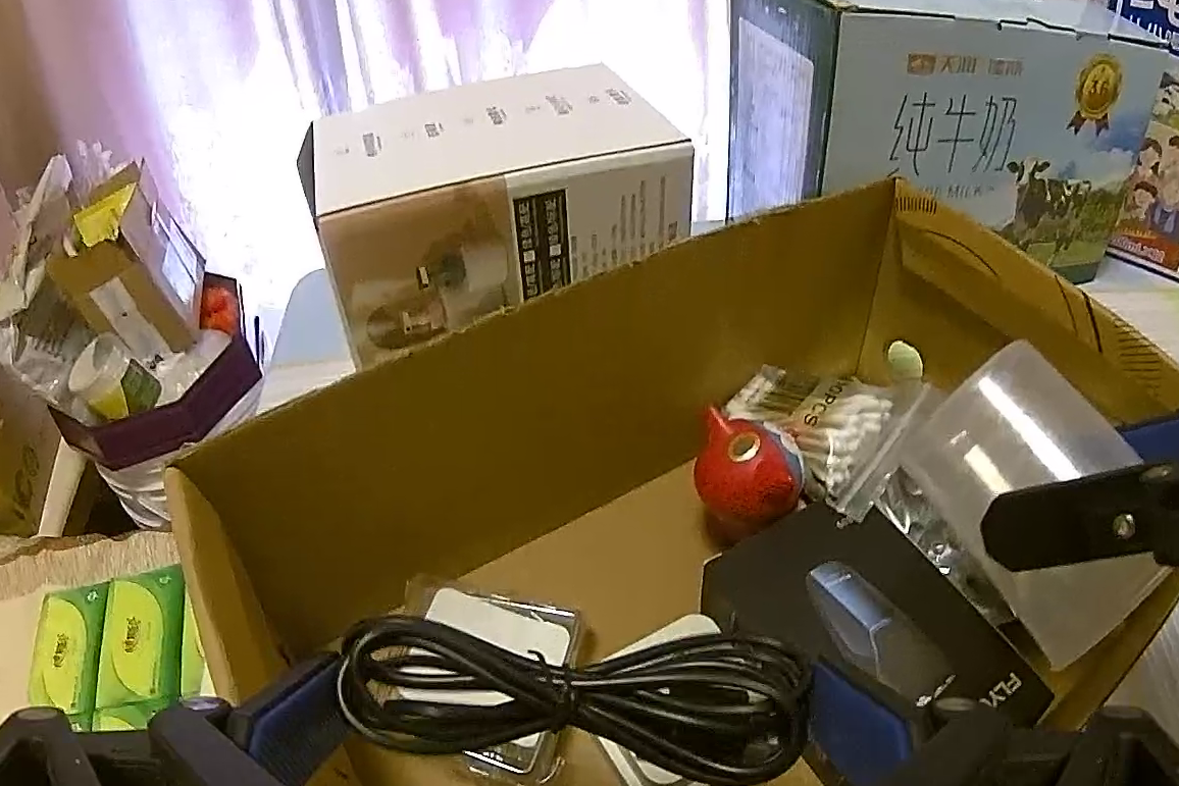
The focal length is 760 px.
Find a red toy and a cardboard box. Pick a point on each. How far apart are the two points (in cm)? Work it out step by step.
Red toy: at (751, 471), depth ≈ 28.5 cm
Cardboard box: at (456, 204), depth ≈ 31.4 cm
Difference in the image plane ≈ 16.6 cm
Depth difference = 31.4 - 28.5 = 2.9 cm
Distance = √(difference in the image plane² + depth difference²) = √(16.6² + 2.9²) = 16.9 cm
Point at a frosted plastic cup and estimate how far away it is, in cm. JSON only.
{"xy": [1017, 425], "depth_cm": 16.2}
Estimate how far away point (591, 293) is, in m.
0.263
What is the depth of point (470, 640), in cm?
14.0
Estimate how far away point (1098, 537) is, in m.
0.128
